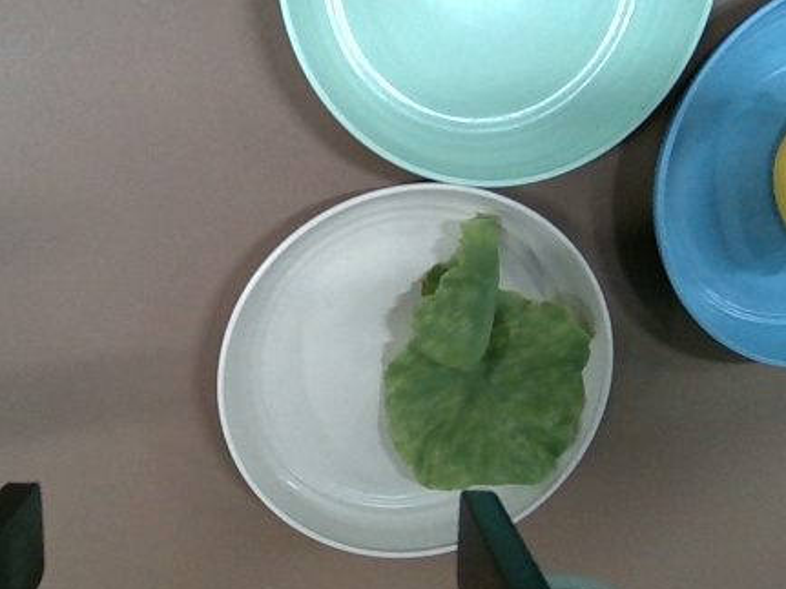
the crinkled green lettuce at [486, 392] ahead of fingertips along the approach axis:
7.9 inches
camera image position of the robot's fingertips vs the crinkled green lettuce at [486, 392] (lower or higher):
lower
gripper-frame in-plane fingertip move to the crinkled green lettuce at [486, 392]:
right 4.3 inches / down 1.0 inches
